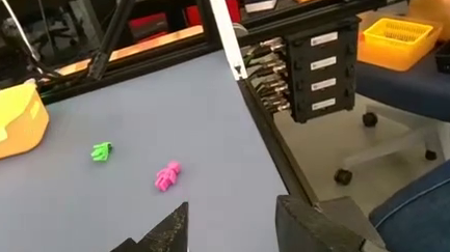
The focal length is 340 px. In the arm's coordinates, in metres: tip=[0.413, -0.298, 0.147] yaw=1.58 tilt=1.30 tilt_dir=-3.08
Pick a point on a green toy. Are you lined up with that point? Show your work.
Green toy: pixel (101, 151)
Going straight down, the gripper lands: below the image
Offset right in the image ≈ -0.151 m
Offset up in the image ≈ 0.253 m
Image right, in the arm's axes = (cos(yaw), sin(yaw)) = (cos(1.58), sin(1.58)) = (-0.009, 1.000)
Image up, in the arm's axes = (-sin(yaw), cos(yaw)) = (-1.000, -0.009)
Move = offset right × image right + offset up × image up = -0.151 × (-0.009, 1.000) + 0.253 × (-1.000, -0.009) = (-0.252, -0.153) m
Target = tip + move = (0.413, -0.298) + (-0.252, -0.153) = (0.161, -0.451) m
Length of the move = √((-0.252)² + (-0.153)²) = 0.295 m
Lined up (within 0.02 m)? 0.295 ≥ 0.02, so no
